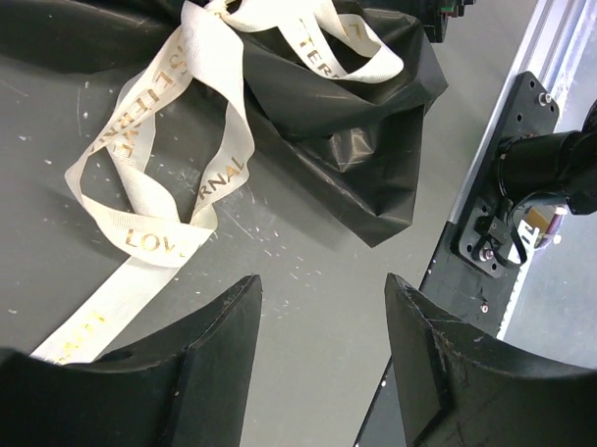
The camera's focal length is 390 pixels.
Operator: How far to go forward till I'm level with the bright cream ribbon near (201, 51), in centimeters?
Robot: 7.9 cm.
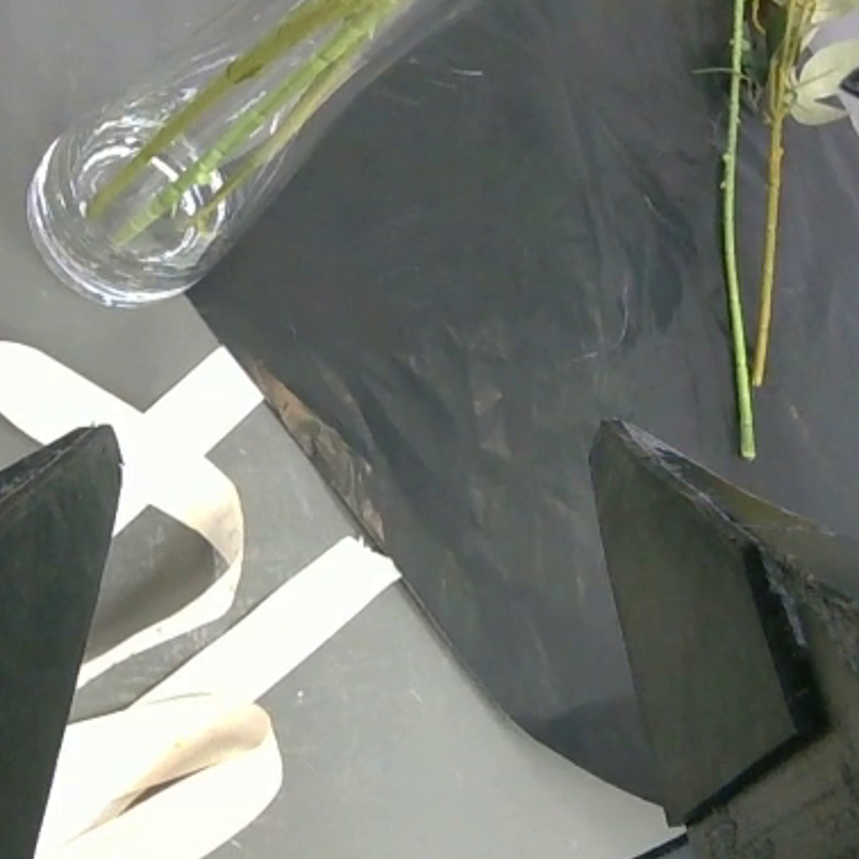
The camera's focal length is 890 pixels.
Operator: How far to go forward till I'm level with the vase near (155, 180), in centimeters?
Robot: 12.6 cm.
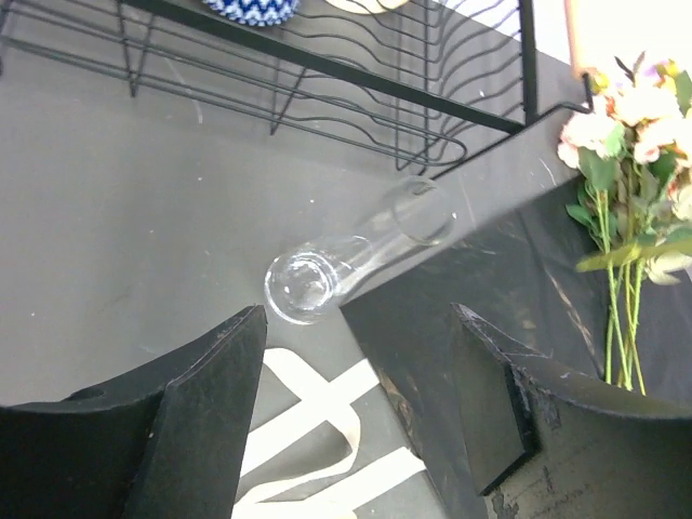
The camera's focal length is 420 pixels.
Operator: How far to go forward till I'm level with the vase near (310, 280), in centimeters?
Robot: 15.4 cm.
